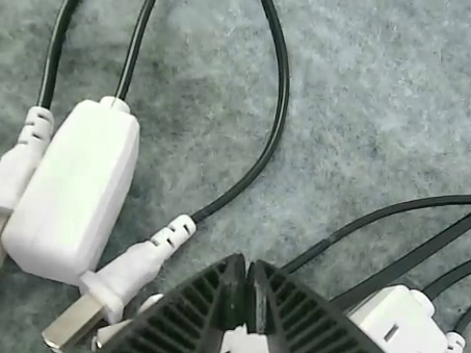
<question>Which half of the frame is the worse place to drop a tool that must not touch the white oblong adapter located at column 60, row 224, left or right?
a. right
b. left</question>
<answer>b</answer>
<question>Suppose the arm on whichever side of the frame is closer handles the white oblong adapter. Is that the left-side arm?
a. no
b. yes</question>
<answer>b</answer>
